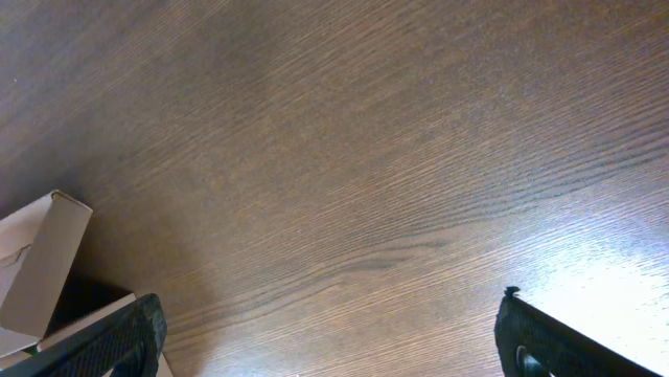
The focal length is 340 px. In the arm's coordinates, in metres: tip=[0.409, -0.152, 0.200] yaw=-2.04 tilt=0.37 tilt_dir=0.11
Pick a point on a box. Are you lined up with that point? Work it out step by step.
Box: pixel (43, 229)
Spot straight below the gripper: (382, 199)
Gap right in the picture ≈ -0.304 m
Gap up in the picture ≈ -0.030 m
Picture right, in the arm's axes = (cos(yaw), sin(yaw)) = (cos(-2.04), sin(-2.04)) = (-0.452, -0.892)
Picture up, in the arm's axes = (-sin(yaw), cos(yaw)) = (0.892, -0.452)
Move = gap right × picture right + gap up × picture up = -0.304 × (-0.452, -0.892) + (-0.030) × (0.892, -0.452) = (0.111, 0.285) m
New position = tip + move = (0.409, -0.152) + (0.111, 0.285) = (0.520, 0.133) m
Distance to move = √(0.111² + 0.285²) = 0.306 m
Lined up (within 0.02 m)? 0.306 ≥ 0.02, so no
